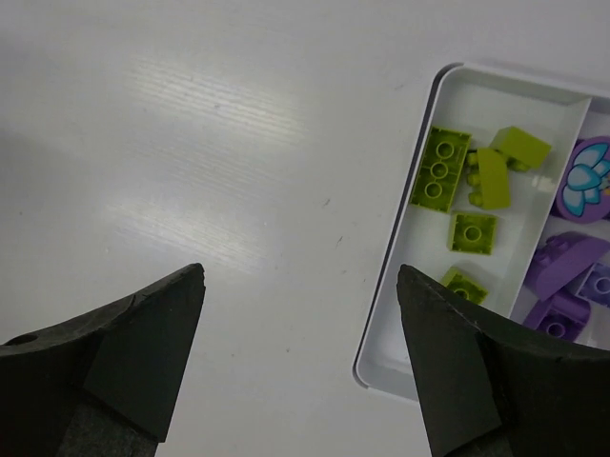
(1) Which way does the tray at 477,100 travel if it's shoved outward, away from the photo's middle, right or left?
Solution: Right
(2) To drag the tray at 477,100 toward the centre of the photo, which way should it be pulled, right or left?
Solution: Left
